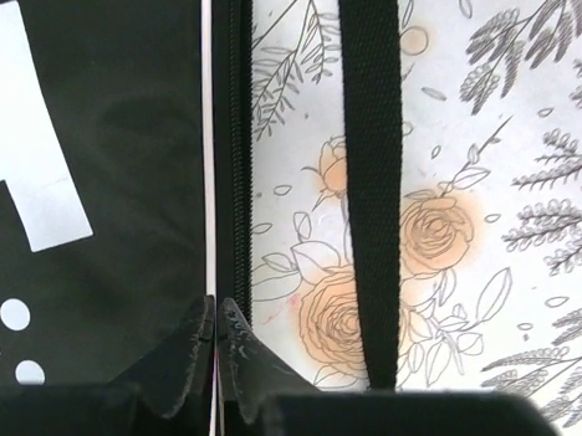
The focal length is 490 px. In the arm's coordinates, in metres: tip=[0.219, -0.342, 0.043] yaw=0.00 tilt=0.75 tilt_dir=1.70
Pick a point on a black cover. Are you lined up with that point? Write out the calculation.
Black cover: at (90, 21)
Going straight down, the gripper lands at: (222, 293)
Gap right in the image ≈ -0.044 m
Gap up in the image ≈ 0.092 m
Image right, in the arm's axes = (cos(yaw), sin(yaw)) = (cos(0.00), sin(0.00)) = (1.000, 0.000)
Image up, in the arm's axes = (-sin(yaw), cos(yaw)) = (0.000, 1.000)
Move = gap right × image right + gap up × image up = -0.044 × (1.000, 0.000) + 0.092 × (0.000, 1.000) = (-0.044, 0.092) m
New position = tip + move = (0.219, -0.342) + (-0.044, 0.092) = (0.175, -0.250) m
Length of the move = √((-0.044)² + 0.092²) = 0.102 m
Lined up (within 0.02 m)? 0.102 ≥ 0.02, so no
